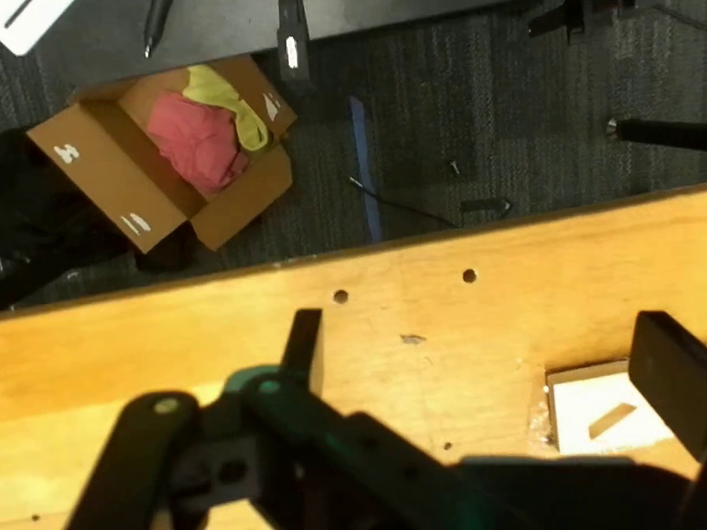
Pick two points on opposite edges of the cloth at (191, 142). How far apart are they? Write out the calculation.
Actual size ≈ 16.2 cm
Edge pixels: (170, 162), (227, 110)
Size in the image = √((227 - 170)² + (162 - 110)²) = 77 px
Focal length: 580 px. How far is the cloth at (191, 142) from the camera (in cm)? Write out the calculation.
Depth = focal length × actual size / size in the image = 580 × 16.2 / 77 = 122.0 cm
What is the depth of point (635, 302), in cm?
36.4
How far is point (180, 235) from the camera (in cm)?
126.2
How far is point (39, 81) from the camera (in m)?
1.208
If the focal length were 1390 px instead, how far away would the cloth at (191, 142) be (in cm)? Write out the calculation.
Depth = focal length × actual size / size in the image = 1390 × 16.2 / 77 = 292.4 cm
